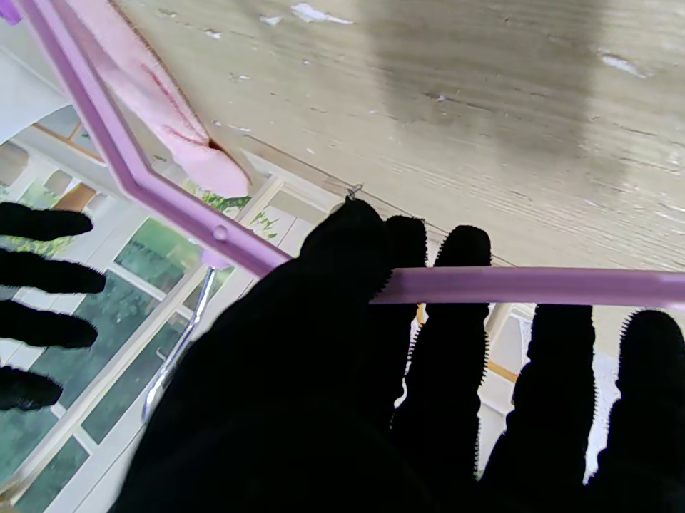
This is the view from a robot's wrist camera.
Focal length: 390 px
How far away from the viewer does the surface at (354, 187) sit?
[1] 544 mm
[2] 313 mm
2

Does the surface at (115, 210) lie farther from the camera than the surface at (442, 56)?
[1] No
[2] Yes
2

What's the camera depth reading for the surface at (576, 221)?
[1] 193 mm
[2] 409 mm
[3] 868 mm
1

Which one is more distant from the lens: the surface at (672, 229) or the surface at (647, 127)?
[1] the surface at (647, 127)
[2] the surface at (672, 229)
2

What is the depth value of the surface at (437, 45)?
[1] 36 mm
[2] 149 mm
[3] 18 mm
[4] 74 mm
2

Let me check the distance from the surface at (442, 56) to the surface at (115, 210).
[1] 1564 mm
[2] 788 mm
2

